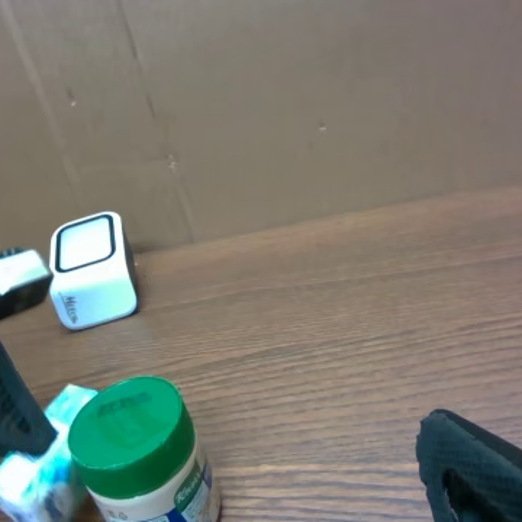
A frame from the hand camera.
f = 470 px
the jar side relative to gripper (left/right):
left
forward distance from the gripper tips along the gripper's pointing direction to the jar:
3.7 inches
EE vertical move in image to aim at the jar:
down
